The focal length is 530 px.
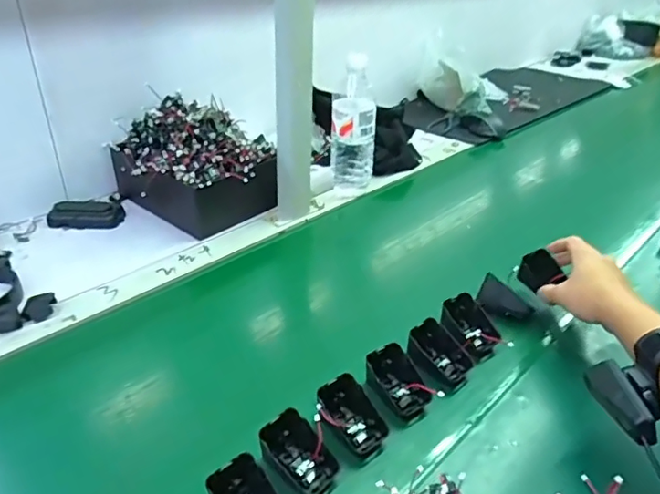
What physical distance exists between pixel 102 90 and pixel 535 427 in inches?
29.42

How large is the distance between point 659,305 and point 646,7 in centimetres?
209.1

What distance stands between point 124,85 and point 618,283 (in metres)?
0.733

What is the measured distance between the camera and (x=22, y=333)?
0.586 m

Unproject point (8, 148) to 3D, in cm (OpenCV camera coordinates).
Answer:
(-46.5, -14.3, 76.0)

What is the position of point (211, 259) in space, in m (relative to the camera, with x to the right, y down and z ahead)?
(-0.167, 0.017, 0.740)

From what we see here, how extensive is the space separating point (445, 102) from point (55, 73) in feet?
2.995

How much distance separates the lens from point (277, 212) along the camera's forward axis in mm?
824

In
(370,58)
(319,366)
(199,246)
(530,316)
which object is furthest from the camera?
(370,58)

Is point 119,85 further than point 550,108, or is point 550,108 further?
point 550,108

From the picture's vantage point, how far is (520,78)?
1.591 metres

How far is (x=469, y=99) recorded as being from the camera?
128.8cm

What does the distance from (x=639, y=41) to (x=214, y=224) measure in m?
2.118

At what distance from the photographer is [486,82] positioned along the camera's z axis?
1587 mm

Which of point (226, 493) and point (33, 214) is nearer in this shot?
point (226, 493)

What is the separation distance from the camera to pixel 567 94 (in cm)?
152.0

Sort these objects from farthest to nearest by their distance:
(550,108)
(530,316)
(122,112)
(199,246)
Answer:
(550,108) > (122,112) > (199,246) > (530,316)

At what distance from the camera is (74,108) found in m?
0.791

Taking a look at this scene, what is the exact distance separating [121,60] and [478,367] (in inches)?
26.62

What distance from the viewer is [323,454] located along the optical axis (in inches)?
17.86

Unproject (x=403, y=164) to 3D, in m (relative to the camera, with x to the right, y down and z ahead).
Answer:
(0.141, -0.157, 1.001)

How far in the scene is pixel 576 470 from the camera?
0.467 metres

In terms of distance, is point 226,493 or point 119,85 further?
point 119,85
